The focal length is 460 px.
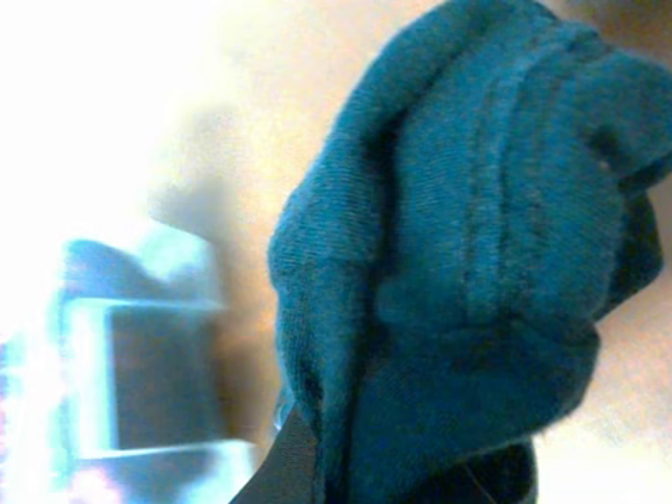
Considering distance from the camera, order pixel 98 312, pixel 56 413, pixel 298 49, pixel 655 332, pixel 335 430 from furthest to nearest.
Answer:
1. pixel 298 49
2. pixel 98 312
3. pixel 56 413
4. pixel 655 332
5. pixel 335 430

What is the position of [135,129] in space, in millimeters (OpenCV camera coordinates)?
(-219, -134, 511)

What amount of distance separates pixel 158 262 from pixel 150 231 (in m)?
0.029

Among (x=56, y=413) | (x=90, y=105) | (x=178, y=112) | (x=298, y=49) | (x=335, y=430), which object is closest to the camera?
(x=335, y=430)

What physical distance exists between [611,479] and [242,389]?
235 millimetres

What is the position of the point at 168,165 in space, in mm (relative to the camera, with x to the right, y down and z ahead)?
(-161, -84, 451)

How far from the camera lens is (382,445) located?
66 millimetres

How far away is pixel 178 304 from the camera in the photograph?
338mm

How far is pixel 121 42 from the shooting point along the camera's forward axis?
1.557 feet

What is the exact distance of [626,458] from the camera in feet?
0.575

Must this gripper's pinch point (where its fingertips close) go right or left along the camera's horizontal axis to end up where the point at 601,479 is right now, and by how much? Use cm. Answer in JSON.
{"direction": "right", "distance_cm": 10.4}

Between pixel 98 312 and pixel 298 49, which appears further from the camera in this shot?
pixel 298 49

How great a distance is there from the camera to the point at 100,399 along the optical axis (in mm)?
263

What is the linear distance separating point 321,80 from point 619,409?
0.273 meters

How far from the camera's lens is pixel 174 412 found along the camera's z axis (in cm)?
29.9

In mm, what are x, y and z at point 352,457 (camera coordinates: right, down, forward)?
(2, 29, 64)

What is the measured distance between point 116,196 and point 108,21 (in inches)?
6.89

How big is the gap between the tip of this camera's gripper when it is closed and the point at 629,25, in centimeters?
21.5

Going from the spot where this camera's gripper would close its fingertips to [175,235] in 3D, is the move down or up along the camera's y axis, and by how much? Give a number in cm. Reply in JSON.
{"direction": "up", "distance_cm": 4.7}

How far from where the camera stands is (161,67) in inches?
19.48

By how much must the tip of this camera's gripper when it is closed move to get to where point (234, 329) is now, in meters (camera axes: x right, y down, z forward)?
(-0.082, 0.024, 0.253)

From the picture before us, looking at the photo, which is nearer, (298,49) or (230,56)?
(298,49)

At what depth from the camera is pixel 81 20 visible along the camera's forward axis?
1.478 feet

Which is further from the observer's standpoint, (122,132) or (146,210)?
(122,132)

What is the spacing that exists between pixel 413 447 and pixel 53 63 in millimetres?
556

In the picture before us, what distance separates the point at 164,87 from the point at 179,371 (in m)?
0.309

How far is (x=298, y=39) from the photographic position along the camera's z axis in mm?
352
